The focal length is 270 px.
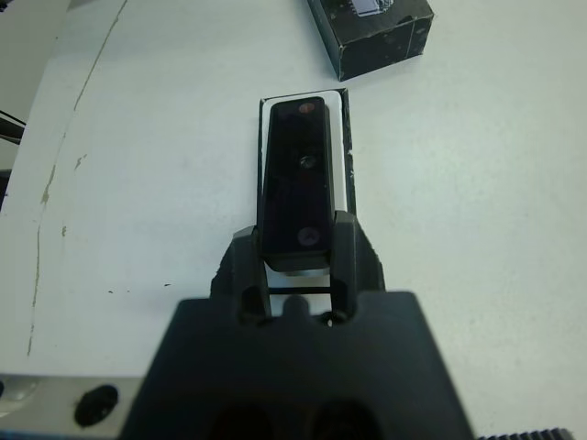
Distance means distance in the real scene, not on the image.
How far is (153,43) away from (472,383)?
29.4 centimetres

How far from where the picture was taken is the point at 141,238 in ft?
0.544

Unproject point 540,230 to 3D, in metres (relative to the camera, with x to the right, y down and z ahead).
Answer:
(0.119, -0.002, 0.135)

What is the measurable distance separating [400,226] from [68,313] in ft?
0.658

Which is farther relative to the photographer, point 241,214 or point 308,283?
point 241,214

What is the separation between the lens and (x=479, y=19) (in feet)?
0.549

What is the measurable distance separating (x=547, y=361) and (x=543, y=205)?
0.248 ft

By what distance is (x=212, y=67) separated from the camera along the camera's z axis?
0.188m

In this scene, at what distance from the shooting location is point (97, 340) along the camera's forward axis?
155 mm

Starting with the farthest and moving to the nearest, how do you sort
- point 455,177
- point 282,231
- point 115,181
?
1. point 115,181
2. point 455,177
3. point 282,231

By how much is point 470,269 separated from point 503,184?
0.162 ft

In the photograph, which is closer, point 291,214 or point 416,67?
point 291,214

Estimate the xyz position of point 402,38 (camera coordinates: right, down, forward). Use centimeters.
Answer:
(5.6, -11.1, 15.2)

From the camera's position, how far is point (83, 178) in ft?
0.598

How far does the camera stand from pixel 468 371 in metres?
0.126

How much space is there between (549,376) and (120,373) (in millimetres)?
215

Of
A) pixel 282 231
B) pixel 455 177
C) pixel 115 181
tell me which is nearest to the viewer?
pixel 282 231

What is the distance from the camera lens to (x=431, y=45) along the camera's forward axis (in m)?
0.167

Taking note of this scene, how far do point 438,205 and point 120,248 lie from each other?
187 millimetres

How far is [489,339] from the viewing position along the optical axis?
0.128 m

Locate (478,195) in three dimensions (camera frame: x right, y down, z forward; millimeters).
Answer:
(92, -21, 143)

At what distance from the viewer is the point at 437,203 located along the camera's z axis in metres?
0.145

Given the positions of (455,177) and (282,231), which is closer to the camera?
(282,231)
